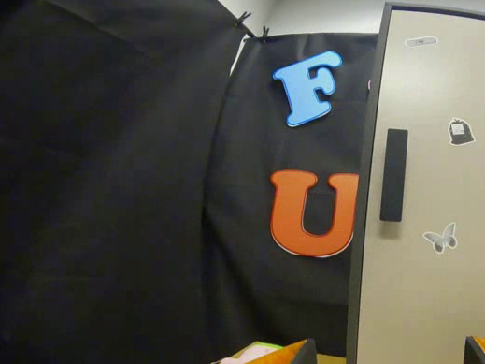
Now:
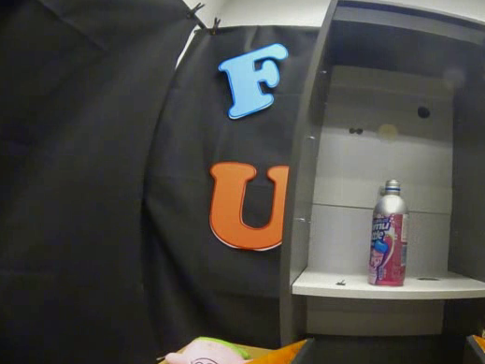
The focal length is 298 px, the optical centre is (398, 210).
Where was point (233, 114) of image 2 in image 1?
[291, 122]
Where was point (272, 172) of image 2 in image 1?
[333, 180]
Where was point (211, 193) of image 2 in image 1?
[272, 200]
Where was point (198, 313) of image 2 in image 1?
[258, 319]
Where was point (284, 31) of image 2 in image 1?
[335, 38]
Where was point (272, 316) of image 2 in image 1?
[339, 323]
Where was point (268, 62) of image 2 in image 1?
[323, 69]
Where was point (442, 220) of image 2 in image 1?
out of view
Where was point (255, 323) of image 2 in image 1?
[319, 329]
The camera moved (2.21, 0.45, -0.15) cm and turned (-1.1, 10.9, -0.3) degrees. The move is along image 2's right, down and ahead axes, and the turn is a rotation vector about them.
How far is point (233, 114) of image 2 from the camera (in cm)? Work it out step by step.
In image 1: (291, 122)
Lens distortion: too large to triangulate
Depth ≈ 87.2 cm
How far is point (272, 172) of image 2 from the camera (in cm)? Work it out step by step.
In image 1: (333, 180)
Lens distortion: too large to triangulate
Depth ≈ 86.2 cm
